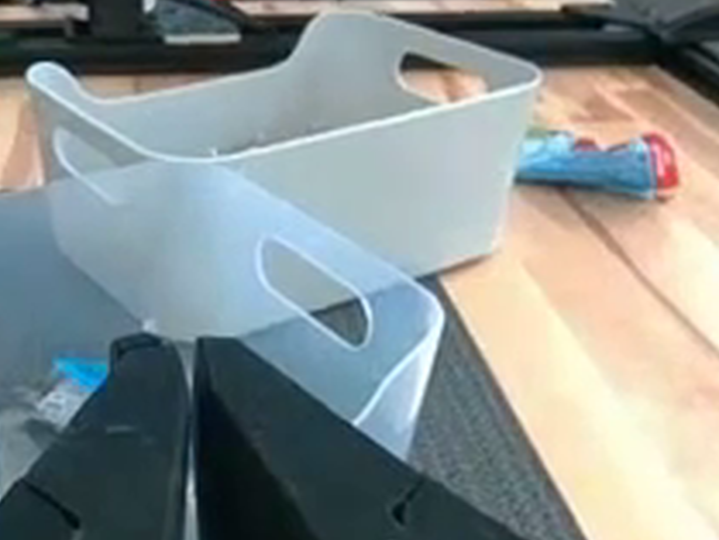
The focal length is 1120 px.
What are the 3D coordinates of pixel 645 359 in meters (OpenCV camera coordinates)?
(0.104, 0.033, 0.462)

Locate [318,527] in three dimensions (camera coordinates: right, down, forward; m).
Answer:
(-0.003, 0.016, 0.072)

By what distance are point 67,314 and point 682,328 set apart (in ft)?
0.813

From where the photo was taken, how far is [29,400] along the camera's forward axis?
38.2cm

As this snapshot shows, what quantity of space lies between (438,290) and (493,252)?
0.153 ft

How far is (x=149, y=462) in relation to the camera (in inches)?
3.06

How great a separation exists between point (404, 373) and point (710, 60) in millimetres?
541

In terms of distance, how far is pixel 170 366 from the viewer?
0.098 m

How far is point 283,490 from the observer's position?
0.253 ft

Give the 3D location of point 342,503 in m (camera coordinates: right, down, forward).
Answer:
(-0.001, 0.015, 0.075)

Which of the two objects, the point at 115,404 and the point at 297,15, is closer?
the point at 115,404

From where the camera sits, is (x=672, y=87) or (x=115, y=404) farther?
(x=672, y=87)

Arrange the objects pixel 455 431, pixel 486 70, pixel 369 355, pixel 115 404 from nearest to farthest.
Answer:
1. pixel 115 404
2. pixel 369 355
3. pixel 455 431
4. pixel 486 70

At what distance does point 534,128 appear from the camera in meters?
0.670

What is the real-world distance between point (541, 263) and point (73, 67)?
0.350 metres

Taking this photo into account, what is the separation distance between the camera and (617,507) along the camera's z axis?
380 mm

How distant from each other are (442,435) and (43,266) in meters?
0.148

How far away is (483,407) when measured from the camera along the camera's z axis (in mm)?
422

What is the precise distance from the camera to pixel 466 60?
0.538 meters

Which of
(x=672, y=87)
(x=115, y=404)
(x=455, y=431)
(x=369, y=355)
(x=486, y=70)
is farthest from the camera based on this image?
(x=672, y=87)

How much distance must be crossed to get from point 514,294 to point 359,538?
43.7cm

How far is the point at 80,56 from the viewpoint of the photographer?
2.353ft

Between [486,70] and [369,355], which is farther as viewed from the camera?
[486,70]
